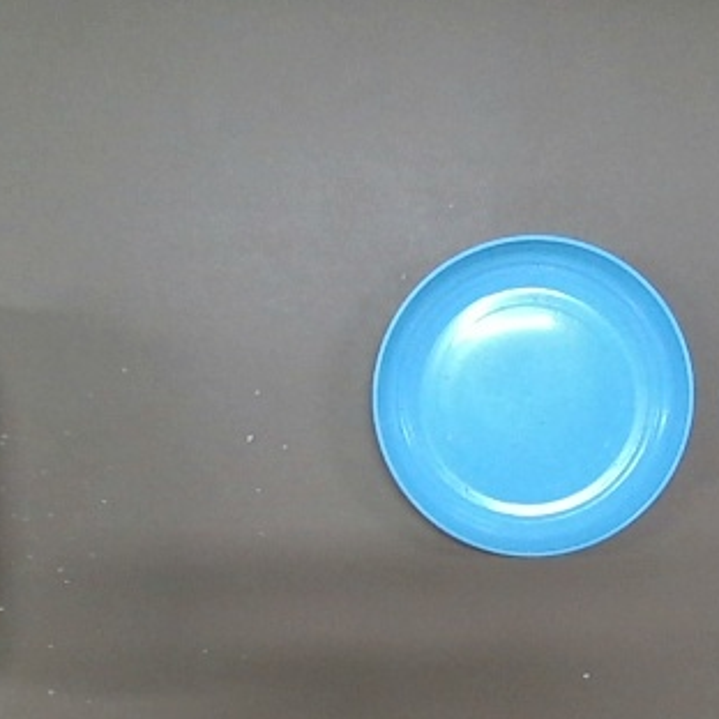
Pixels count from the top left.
| the blue plate span across | 19.9 centimeters |
| sensor-to-blue plate distance | 56.9 centimeters |
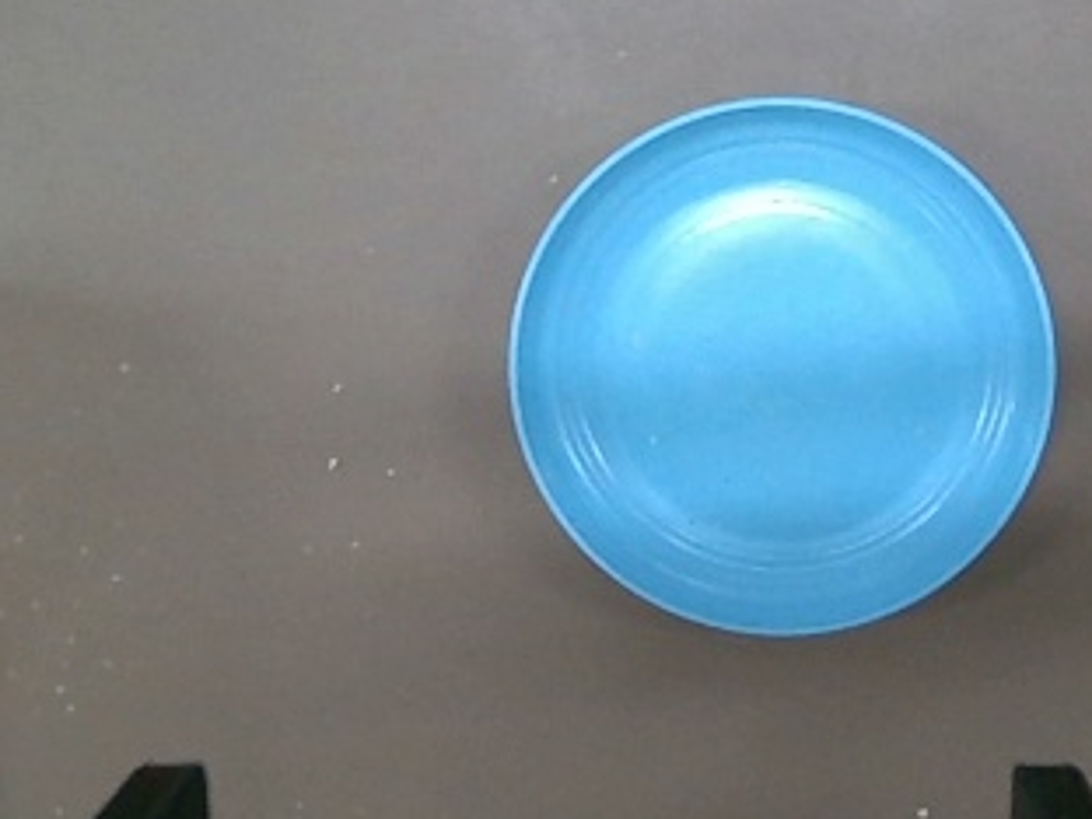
| sensor-to-blue plate distance | 51.1 centimeters |
